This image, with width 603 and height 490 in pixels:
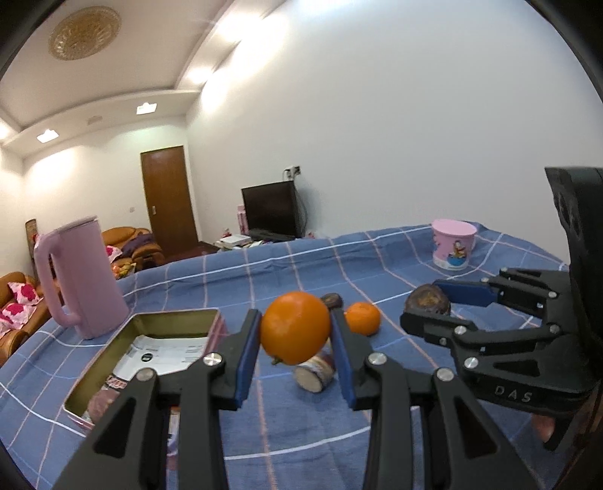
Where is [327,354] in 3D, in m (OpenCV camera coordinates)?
(0.031, 0.093, 0.206)

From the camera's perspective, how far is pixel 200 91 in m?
2.82

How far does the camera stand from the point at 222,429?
6.10 inches

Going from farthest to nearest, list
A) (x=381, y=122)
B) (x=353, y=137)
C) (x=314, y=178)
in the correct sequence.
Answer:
(x=314, y=178) → (x=353, y=137) → (x=381, y=122)

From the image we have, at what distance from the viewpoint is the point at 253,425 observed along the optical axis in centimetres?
16.0

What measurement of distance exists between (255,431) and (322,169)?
5.243 feet

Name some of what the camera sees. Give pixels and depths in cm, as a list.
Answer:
- small orange (363, 319): 25.6 cm

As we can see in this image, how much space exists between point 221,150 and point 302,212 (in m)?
1.71

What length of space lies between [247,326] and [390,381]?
0.07m

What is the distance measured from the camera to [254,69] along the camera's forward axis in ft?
5.61

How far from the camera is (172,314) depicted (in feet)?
0.92

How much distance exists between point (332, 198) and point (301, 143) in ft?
1.66

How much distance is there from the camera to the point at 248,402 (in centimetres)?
18.7

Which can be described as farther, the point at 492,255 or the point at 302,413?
the point at 492,255

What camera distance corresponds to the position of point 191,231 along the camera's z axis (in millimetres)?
4217

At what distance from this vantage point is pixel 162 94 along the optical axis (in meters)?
2.48

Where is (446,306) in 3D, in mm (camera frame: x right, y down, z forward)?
(110, 35, 138)

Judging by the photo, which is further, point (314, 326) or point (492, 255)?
point (492, 255)
